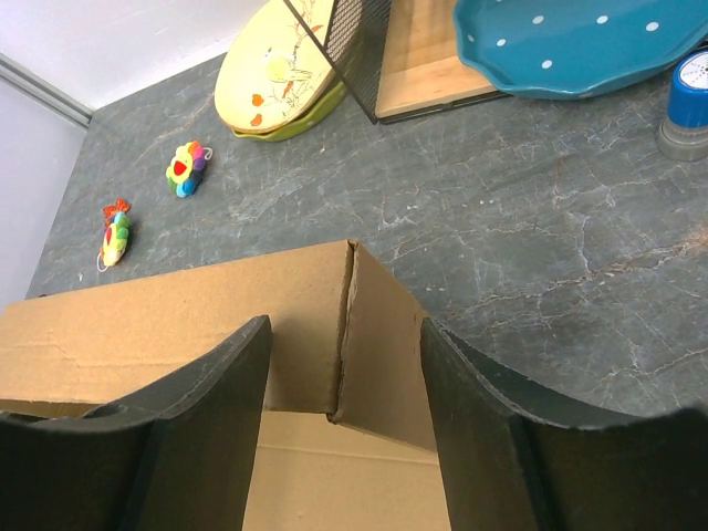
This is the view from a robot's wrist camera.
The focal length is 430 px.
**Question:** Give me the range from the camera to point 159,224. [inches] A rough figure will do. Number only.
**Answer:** 21

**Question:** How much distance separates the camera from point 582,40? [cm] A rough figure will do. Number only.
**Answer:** 30

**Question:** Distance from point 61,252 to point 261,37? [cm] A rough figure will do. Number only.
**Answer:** 44

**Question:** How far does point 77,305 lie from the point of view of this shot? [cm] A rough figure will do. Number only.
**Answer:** 23

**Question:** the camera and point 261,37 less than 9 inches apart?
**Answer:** no

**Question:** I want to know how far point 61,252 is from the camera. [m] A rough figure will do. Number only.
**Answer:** 0.66

